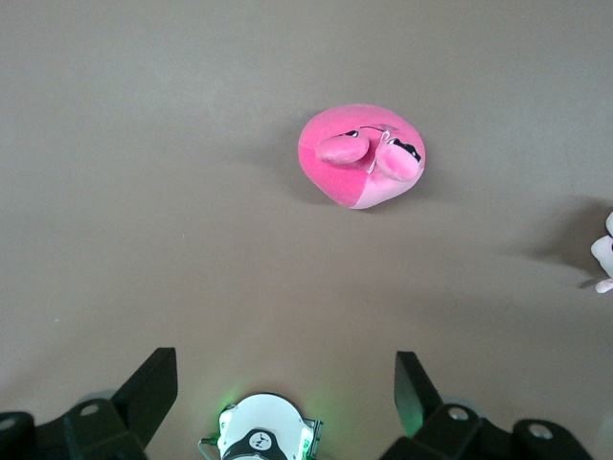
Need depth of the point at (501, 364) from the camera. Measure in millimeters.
The point at (501, 364) has a depth from the camera of 662 mm.

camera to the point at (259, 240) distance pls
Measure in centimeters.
The depth of the point at (259, 240) is 64.8 cm.

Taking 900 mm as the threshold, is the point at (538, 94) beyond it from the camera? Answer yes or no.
No.

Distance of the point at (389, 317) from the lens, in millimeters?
Relative to the camera, the point at (389, 317) sits at a depth of 659 mm.

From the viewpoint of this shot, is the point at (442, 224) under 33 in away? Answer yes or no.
Yes.

